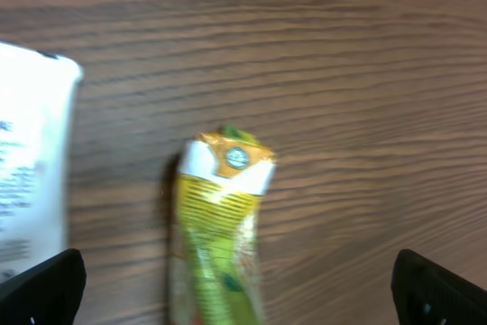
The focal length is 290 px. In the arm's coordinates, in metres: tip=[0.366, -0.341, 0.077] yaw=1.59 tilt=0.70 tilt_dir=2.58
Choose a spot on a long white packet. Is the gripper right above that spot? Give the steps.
Long white packet: pixel (9, 82)
Where the gripper would land: (191, 247)
Gap right in the image ≈ -0.079 m
Gap up in the image ≈ 0.072 m
Image right, in the arm's axes = (cos(yaw), sin(yaw)) = (cos(1.59), sin(1.59)) = (-0.019, 1.000)
Image up, in the arm's axes = (-sin(yaw), cos(yaw)) = (-1.000, -0.019)
Move = gap right × image right + gap up × image up = -0.079 × (-0.019, 1.000) + 0.072 × (-1.000, -0.019) = (-0.070, -0.080) m
Target = tip + move = (0.366, -0.341) + (-0.070, -0.080) = (0.296, -0.421) m
Distance to move = √((-0.070)² + (-0.080)²) = 0.106 m
Lined up (within 0.02 m)? 0.106 ≥ 0.02, so no
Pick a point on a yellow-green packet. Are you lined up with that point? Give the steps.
Yellow-green packet: pixel (227, 163)
Where the gripper would land: (191, 247)
Gap right in the image ≈ 0.012 m
Gap up in the image ≈ 0.038 m
Image right, in the arm's axes = (cos(yaw), sin(yaw)) = (cos(1.59), sin(1.59)) = (-0.019, 1.000)
Image up, in the arm's axes = (-sin(yaw), cos(yaw)) = (-1.000, -0.019)
Move = gap right × image right + gap up × image up = 0.012 × (-0.019, 1.000) + 0.038 × (-1.000, -0.019) = (-0.038, 0.011) m
Target = tip + move = (0.366, -0.341) + (-0.038, 0.011) = (0.328, -0.330) m
Distance to move = √((-0.038)² + 0.011²) = 0.040 m
Lined up (within 0.02 m)? 0.040 ≥ 0.02, so no
